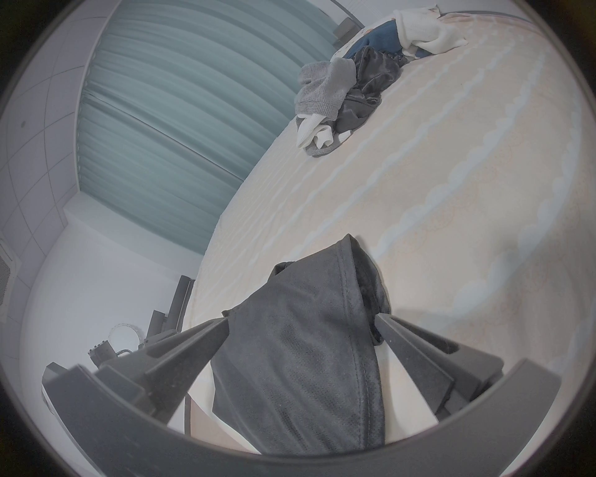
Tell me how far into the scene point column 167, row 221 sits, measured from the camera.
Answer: 1.903 meters
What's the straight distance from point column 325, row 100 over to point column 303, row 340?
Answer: 0.332 meters
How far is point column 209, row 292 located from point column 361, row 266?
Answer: 0.618 meters
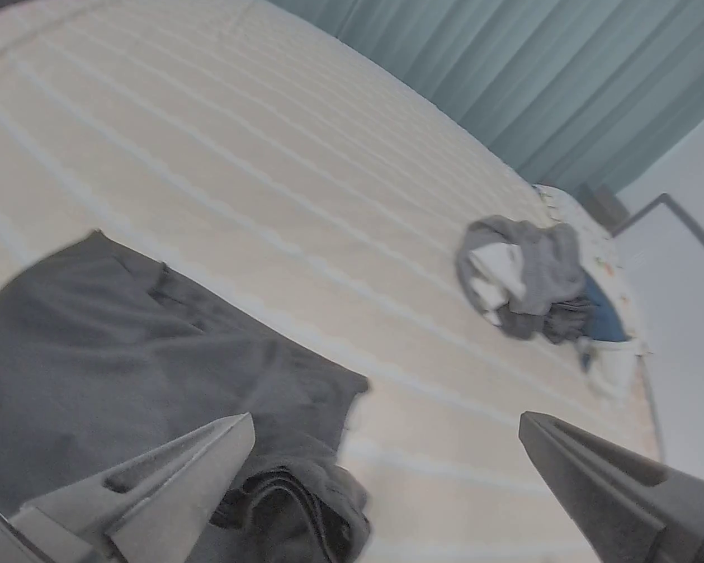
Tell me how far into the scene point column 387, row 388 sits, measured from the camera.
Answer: 0.261 meters
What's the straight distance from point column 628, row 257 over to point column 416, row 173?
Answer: 1.078 meters
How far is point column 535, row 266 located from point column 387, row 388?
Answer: 0.261 meters
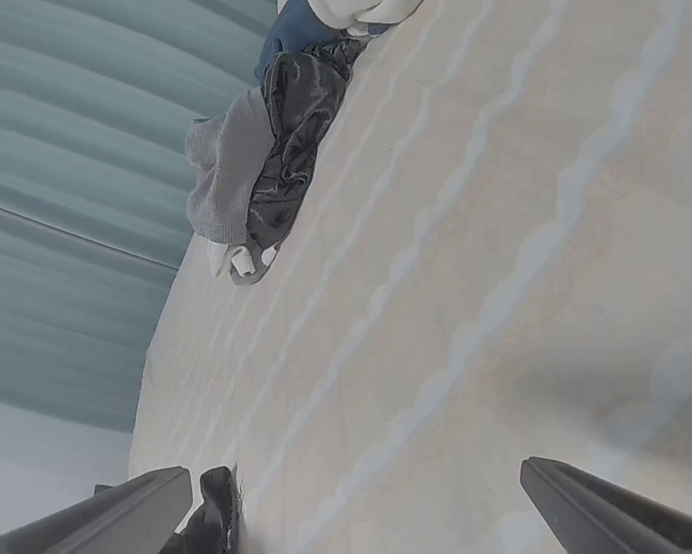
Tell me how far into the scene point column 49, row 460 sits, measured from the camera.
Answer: 1.892 meters
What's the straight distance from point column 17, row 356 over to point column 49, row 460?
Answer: 0.768 meters
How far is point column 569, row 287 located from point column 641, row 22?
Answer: 0.136 meters
